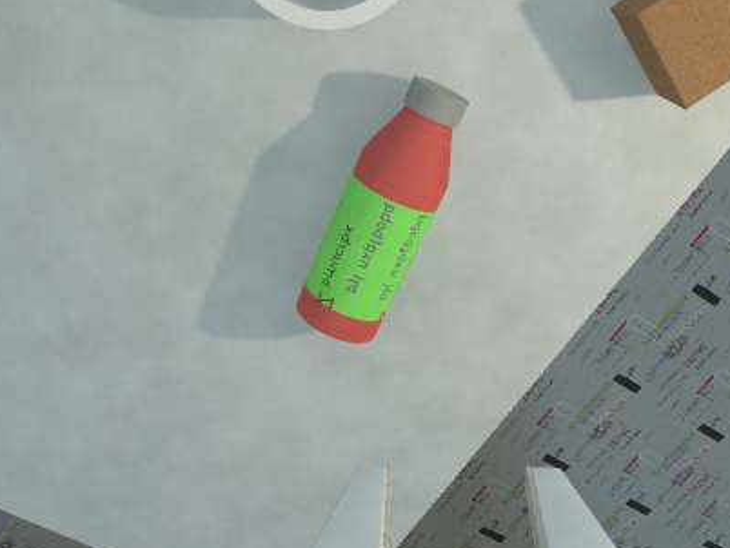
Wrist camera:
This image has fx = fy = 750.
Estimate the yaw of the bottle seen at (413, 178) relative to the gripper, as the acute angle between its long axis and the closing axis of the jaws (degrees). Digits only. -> 66
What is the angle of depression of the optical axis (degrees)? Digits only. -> 67
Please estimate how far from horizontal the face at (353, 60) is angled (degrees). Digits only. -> 0
